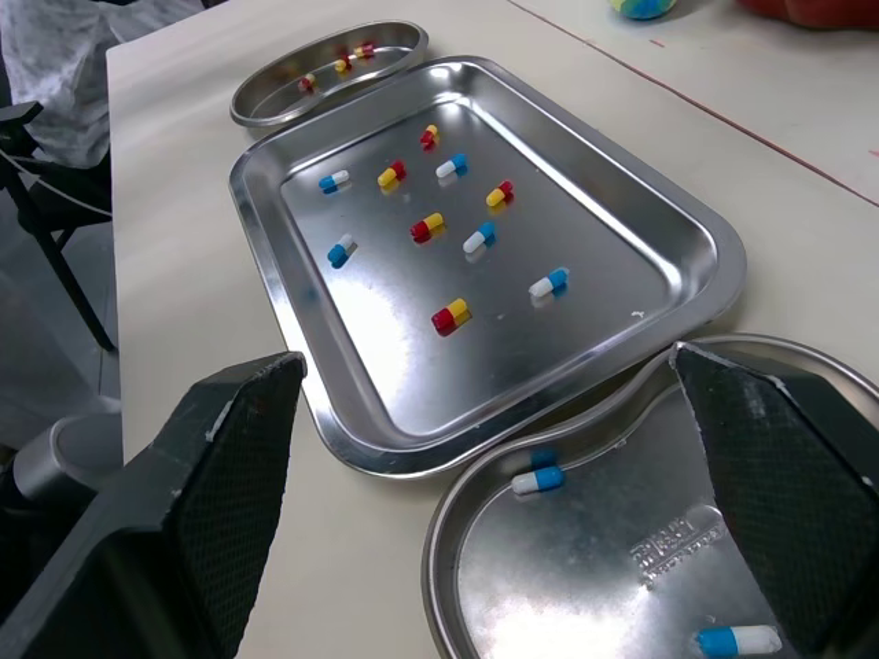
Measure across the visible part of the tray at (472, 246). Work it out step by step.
Real span ≈ 20.8 cm
Opposite edges: (286, 337), (644, 164)
Span in pixels = sqrt((644 - 286)^2 + (337 - 164)^2) = 398 px
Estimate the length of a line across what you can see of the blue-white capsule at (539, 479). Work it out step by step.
Real span ≈ 2.0 cm
Opposite edges: (513, 486), (562, 474)
Span in pixels = sqrt((562 - 513)^2 + (486 - 474)^2) = 50 px
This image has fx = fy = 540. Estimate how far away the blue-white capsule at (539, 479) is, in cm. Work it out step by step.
Distance from the camera = focal length * real span / span in pixels = 540 * 2.0 / 50 = 21.6 cm
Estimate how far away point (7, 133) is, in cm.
115.6
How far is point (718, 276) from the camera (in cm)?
22.9
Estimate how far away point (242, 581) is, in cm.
7.1
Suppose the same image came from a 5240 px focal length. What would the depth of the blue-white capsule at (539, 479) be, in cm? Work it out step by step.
Distance from the camera = focal length * real span / span in pixels = 5240 * 2.0 / 50 = 209.6 cm
